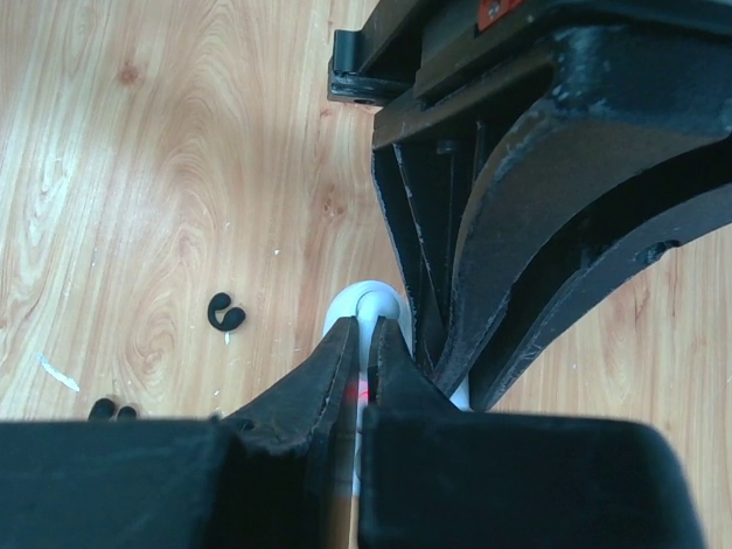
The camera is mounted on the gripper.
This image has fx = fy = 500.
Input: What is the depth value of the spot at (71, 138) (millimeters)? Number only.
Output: 343
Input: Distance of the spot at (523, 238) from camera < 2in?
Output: No.
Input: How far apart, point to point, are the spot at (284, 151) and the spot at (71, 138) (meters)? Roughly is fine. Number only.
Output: 0.14
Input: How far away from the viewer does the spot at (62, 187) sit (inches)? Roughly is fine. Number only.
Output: 13
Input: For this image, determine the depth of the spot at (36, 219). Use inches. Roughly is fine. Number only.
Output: 13
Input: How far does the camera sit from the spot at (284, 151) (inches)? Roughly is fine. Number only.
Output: 15
